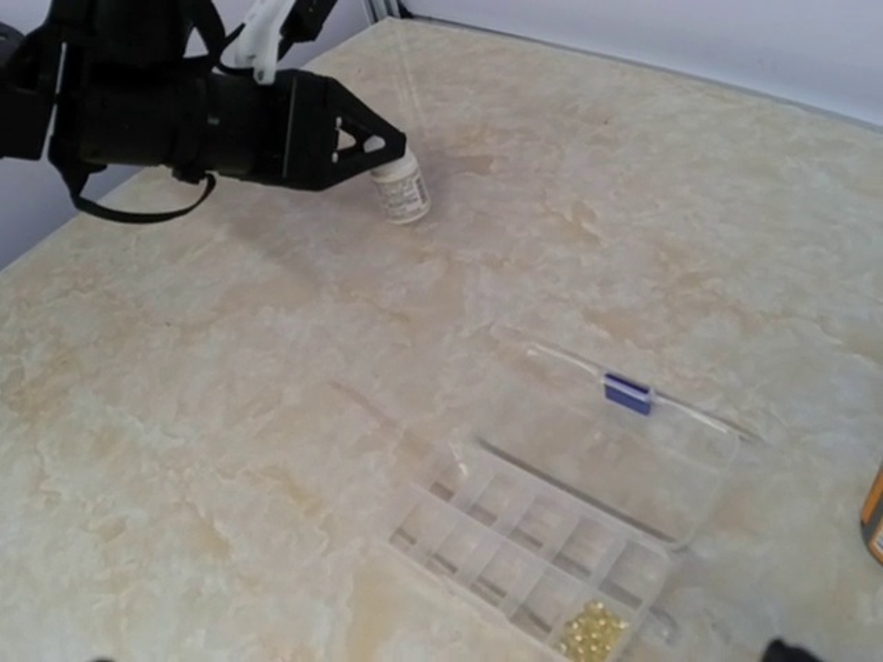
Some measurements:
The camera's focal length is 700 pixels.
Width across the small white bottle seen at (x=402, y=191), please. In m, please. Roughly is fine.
0.03 metres
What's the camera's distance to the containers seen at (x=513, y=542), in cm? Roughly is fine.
32 centimetres
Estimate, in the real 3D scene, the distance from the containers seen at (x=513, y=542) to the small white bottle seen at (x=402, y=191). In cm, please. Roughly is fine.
25 centimetres
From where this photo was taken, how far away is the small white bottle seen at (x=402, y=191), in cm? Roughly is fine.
47 centimetres
